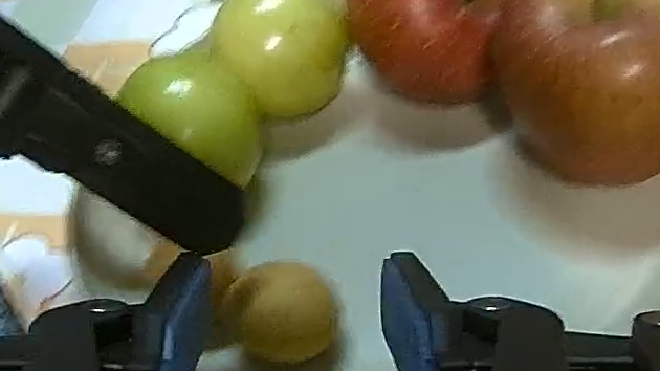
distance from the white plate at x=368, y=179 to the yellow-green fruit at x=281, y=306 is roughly 7.7 cm
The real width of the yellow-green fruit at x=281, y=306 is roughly 2.4 cm.
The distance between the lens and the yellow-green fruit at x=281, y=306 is 17.0 cm.
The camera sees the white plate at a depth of 23.9 cm.
